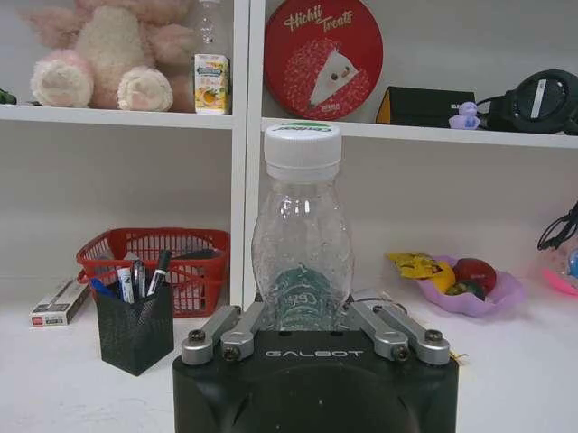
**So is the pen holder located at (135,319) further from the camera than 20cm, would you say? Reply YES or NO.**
YES

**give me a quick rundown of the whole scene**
A black gripper marked GALBOT is at the bottom of the frame, with a clear, white-capped bottle upright at its jaws. Behind it is a white surface with a red basket, a black mesh cup of pens and a purple dish of colourful items. The shelves above hold a pink plush toy, a round red Hichii Treats lid or tin, and a few other items.

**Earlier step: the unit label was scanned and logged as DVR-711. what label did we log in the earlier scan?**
The label logged was DVR-711.

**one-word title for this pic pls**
Grasp

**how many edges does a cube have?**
A cube has 12 edges.

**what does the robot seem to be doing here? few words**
Gripping or lining up on a bottle

